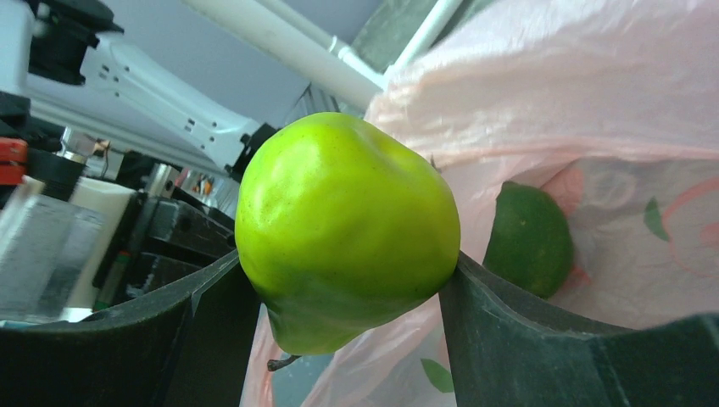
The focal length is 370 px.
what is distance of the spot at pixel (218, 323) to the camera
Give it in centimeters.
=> Approx. 9.9 centimeters
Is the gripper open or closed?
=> The gripper is closed around an object.
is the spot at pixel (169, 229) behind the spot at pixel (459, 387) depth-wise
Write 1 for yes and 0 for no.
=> 1
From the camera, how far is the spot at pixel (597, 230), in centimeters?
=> Approx. 25.6 centimeters
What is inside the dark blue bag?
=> The bag is pale pink, not dark blue; a dark green roundish item is in it.
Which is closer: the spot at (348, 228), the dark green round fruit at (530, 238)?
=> The spot at (348, 228)
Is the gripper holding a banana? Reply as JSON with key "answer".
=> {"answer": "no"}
